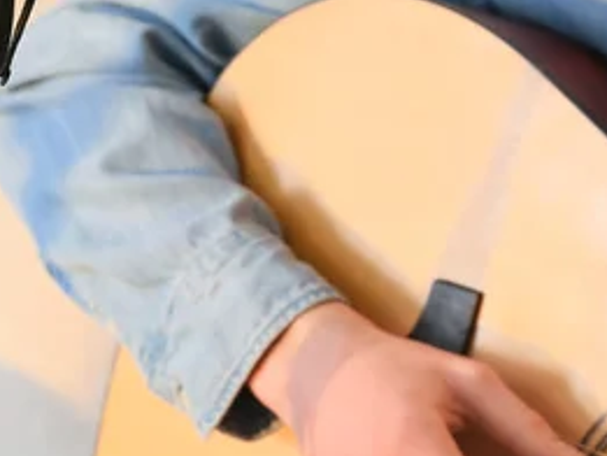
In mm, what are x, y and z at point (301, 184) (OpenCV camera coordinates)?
(-1, -24, 902)

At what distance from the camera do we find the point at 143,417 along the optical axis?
95 cm

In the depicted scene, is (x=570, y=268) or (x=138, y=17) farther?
(x=138, y=17)

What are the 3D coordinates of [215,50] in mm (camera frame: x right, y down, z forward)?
(-54, -109, 986)

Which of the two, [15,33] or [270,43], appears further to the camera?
[270,43]

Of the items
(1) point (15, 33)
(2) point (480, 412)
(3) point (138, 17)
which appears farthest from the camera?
(3) point (138, 17)

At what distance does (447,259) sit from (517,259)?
0.13 feet

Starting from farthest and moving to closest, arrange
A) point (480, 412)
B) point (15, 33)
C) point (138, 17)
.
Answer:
point (138, 17), point (480, 412), point (15, 33)

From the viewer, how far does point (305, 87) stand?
901 mm

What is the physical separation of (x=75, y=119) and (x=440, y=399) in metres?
0.30

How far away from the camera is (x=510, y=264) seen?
0.82 m

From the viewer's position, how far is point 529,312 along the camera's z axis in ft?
2.66

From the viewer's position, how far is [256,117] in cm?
93

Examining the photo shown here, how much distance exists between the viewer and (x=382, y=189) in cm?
87

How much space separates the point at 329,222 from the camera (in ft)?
2.91

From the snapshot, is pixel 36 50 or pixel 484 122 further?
pixel 36 50

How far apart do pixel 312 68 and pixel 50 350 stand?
1.13ft

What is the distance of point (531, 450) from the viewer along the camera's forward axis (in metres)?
0.77

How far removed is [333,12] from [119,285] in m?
0.20

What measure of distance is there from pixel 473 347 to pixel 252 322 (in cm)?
12

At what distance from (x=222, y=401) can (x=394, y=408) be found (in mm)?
118

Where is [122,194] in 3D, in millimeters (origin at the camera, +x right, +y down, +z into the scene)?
(-104, -19, 925)

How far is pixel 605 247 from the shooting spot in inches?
31.1
